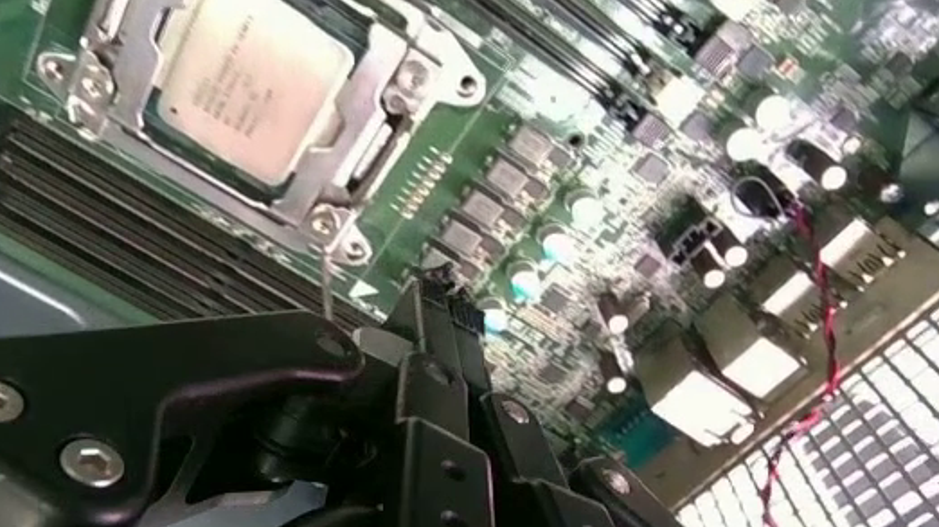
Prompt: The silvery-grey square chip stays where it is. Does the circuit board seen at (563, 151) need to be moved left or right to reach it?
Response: left

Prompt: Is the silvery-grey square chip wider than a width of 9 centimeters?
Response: No

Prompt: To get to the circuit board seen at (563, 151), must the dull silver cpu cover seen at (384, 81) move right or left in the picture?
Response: right

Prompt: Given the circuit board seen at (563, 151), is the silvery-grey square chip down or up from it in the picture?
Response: up

